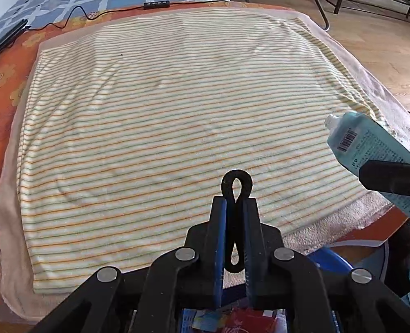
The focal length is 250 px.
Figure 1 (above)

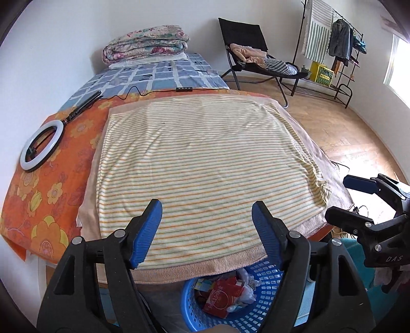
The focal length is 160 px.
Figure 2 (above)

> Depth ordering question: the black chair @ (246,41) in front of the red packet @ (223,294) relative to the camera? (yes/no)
No
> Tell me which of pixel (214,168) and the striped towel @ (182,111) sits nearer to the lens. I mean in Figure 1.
Pixel (214,168)
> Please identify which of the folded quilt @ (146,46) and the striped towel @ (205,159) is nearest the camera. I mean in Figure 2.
The striped towel
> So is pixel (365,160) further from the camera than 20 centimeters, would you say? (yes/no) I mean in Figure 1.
No
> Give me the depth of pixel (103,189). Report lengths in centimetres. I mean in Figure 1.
25.6 centimeters
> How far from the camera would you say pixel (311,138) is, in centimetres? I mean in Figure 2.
103.6 centimeters
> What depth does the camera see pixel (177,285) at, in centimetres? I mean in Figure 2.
22.8 centimeters
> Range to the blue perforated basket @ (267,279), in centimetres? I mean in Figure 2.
33.4 centimeters
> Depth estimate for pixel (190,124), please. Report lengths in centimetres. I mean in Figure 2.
42.7 centimeters
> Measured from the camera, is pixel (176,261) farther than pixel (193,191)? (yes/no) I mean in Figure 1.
No
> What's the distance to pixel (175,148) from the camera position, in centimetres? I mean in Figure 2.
36.3 centimeters
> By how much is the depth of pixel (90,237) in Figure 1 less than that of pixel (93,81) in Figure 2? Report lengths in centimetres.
62.8 centimeters
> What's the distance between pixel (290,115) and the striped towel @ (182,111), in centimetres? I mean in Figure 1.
14.7 centimeters
